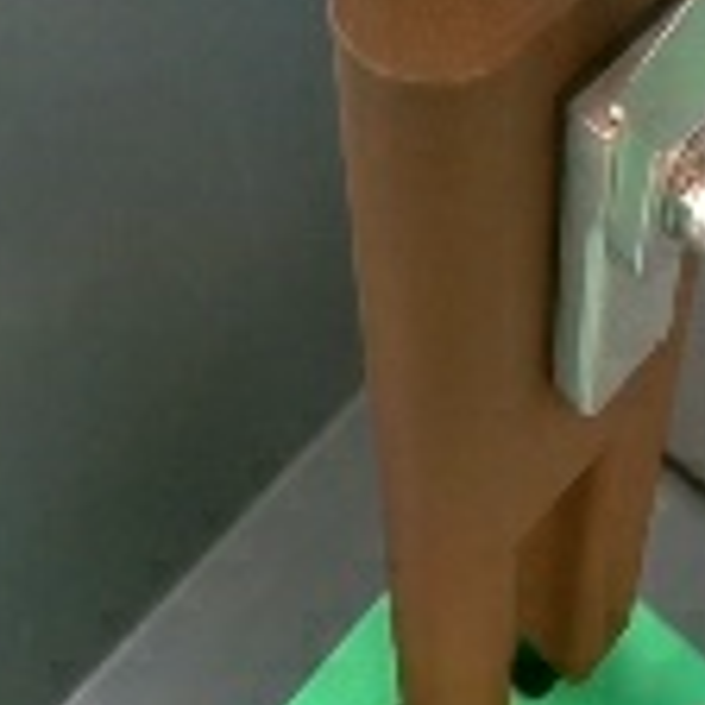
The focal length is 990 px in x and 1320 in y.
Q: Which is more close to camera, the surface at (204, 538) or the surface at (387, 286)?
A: The surface at (387, 286).
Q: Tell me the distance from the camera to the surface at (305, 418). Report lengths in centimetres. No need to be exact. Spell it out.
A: Thirty-four centimetres.
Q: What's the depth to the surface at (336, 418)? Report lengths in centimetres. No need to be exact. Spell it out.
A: Thirty-five centimetres.
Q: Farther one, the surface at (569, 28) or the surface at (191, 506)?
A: The surface at (191, 506).
